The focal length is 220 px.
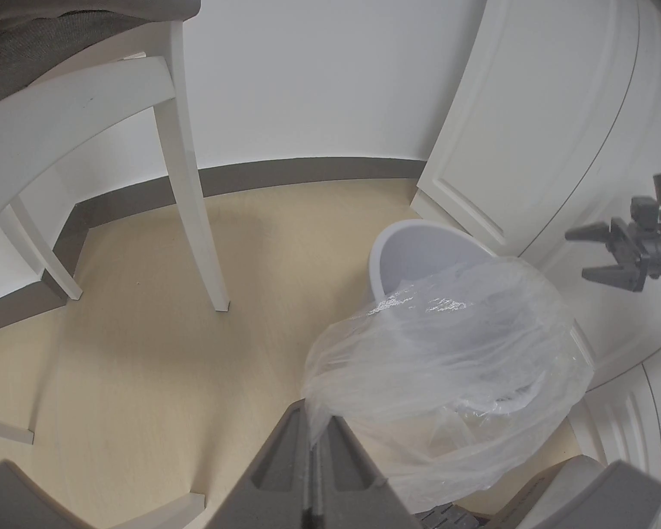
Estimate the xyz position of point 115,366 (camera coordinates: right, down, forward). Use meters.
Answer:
(-0.376, 0.170, 0.257)

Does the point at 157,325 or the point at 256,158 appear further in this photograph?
the point at 256,158

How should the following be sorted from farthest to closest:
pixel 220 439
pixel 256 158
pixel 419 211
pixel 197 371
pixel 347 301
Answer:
pixel 419 211 > pixel 256 158 > pixel 347 301 > pixel 197 371 > pixel 220 439

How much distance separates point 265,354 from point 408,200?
76.2 cm

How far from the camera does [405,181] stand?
966mm

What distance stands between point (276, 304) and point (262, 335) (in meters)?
0.071

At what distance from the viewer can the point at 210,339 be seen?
1.125 ft

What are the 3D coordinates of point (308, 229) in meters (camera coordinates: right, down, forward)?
(-0.058, -0.095, 0.597)

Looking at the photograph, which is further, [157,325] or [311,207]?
[311,207]

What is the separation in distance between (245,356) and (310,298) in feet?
0.562

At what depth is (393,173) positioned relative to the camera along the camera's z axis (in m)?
0.928

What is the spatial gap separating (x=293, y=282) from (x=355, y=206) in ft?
1.246

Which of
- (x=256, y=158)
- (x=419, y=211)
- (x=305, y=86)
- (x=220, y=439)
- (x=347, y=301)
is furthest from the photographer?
(x=419, y=211)

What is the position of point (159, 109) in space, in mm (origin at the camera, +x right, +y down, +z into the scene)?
(-144, -142, 142)

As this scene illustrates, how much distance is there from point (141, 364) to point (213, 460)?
0.666 ft

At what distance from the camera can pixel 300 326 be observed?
0.400 meters

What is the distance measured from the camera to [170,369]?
0.947ft

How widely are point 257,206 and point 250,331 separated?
1.299ft

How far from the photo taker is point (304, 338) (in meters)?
0.385

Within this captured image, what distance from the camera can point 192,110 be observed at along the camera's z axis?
43.7 centimetres

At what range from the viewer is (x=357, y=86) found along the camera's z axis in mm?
594

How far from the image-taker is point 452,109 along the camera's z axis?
0.541 meters

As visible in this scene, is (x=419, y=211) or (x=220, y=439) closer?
(x=220, y=439)
